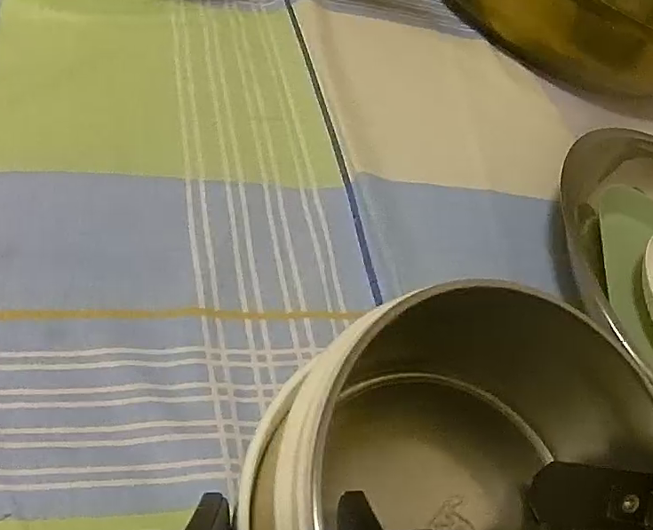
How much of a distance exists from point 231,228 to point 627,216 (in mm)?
235

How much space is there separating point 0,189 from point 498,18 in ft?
1.091

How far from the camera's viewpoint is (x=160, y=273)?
252mm

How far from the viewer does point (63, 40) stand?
315 millimetres

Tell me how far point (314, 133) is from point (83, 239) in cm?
13.0

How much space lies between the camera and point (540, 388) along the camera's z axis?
0.606ft

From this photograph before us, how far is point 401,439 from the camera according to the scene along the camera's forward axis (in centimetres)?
18.6

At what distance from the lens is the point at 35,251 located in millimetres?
239

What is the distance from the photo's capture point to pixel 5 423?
19.7 centimetres

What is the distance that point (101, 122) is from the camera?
290 millimetres

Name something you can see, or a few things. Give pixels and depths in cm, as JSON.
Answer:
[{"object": "steel bowl", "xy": [483, 354], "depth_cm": 18.4}]

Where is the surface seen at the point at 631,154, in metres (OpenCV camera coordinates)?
(0.180, -0.070, 0.361)

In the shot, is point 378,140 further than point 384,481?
Yes

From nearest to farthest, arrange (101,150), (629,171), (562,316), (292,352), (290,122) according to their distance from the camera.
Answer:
(562,316) → (292,352) → (101,150) → (290,122) → (629,171)

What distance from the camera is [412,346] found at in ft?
0.588

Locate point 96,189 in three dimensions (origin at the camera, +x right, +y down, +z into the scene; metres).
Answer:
(-0.096, -0.033, 0.266)

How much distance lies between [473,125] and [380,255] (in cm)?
12.9

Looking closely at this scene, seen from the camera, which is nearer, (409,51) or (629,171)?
(629,171)
